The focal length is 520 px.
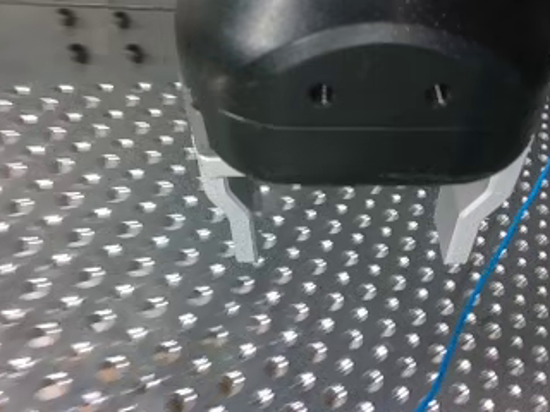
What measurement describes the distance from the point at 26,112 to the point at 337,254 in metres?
0.166

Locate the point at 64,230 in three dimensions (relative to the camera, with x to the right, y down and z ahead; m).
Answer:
(-0.089, 0.011, 0.229)

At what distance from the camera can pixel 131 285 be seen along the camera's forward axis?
0.728 feet

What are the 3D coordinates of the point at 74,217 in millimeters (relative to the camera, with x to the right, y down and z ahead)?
(-87, 5, 234)

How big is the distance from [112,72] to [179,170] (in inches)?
2.94

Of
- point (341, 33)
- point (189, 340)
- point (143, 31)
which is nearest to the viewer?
point (341, 33)

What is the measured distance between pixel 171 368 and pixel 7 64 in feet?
0.587

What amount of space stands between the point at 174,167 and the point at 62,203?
55 mm

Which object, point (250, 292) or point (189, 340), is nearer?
point (189, 340)

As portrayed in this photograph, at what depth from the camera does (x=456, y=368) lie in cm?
24.3

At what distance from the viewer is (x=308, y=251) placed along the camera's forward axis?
26.0 cm

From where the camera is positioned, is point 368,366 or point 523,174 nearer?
point 368,366

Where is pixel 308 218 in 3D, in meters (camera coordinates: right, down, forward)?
(0.018, 0.007, 0.273)

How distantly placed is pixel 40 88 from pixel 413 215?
0.209 m

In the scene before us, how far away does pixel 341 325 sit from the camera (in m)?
0.239

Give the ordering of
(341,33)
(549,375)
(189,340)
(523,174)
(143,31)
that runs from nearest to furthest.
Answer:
(341,33), (189,340), (549,375), (143,31), (523,174)

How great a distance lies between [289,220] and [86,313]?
4.17 inches

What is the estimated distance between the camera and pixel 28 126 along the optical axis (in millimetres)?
258

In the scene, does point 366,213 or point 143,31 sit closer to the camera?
point 366,213

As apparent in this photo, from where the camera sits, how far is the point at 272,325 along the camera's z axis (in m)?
0.229

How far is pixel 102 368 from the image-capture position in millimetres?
198

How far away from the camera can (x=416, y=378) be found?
9.20 inches

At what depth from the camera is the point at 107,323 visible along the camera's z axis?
20.9 centimetres
